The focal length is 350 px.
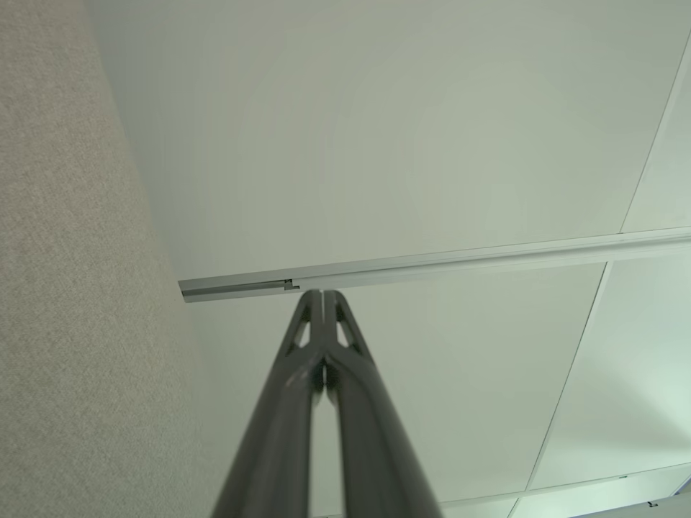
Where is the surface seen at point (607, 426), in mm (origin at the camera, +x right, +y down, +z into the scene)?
(828, 529, 1098)

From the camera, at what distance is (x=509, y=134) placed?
69.0cm

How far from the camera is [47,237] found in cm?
19.4

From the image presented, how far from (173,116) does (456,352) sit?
2.714 ft

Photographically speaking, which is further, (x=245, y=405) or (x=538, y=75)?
(x=245, y=405)

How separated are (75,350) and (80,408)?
0.117 ft

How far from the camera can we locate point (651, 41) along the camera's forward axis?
25.64 inches

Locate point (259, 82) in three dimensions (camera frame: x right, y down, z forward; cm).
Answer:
(-14.3, -29.2, 59.0)

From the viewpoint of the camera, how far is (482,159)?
0.704 m

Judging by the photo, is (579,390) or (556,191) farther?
(579,390)

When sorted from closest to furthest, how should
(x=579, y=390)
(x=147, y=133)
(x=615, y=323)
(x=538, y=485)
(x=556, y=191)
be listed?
1. (x=147, y=133)
2. (x=556, y=191)
3. (x=615, y=323)
4. (x=579, y=390)
5. (x=538, y=485)

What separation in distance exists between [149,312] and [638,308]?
1113 mm

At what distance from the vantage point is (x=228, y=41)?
55.8 centimetres

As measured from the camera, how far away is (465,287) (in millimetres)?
842

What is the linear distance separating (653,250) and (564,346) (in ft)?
1.035

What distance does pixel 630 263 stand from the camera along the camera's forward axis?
863mm

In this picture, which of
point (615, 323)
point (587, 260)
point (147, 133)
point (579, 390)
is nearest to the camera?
point (147, 133)

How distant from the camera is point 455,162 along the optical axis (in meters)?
0.699

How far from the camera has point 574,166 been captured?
736 millimetres

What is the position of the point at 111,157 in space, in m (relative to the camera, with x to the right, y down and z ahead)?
(-0.191, -0.083, 0.281)

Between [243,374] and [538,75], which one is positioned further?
[243,374]

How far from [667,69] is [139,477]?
1.024 m

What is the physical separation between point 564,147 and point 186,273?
0.805m
